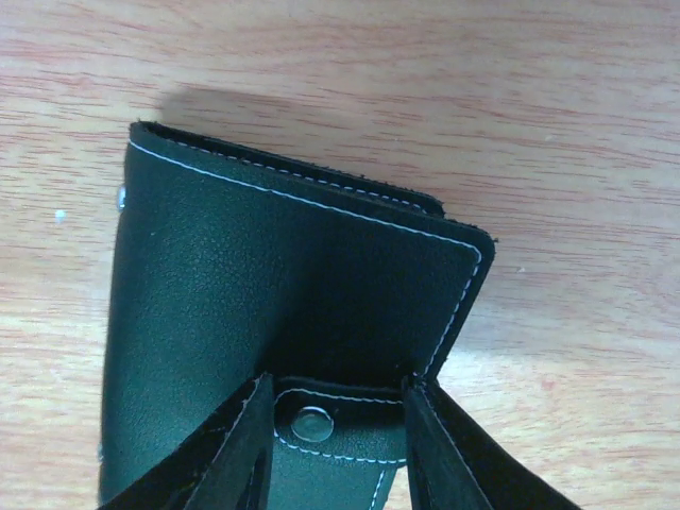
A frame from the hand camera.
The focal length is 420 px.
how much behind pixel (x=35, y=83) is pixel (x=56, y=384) Approximately 2.8 cm
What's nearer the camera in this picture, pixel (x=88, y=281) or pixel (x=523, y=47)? Pixel (x=523, y=47)
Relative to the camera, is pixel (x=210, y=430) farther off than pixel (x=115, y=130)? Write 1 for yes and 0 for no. 0
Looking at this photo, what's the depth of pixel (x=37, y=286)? Approximately 11.0 cm
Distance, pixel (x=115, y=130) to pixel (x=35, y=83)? Approximately 1.9 cm
